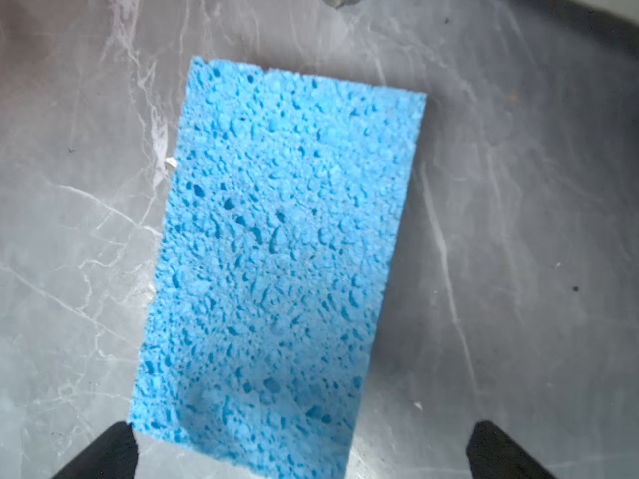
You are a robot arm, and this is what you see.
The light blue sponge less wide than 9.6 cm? yes
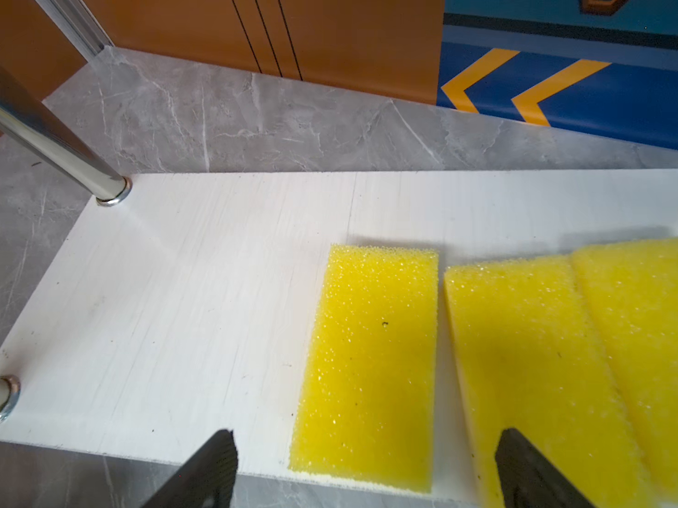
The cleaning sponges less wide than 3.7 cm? no
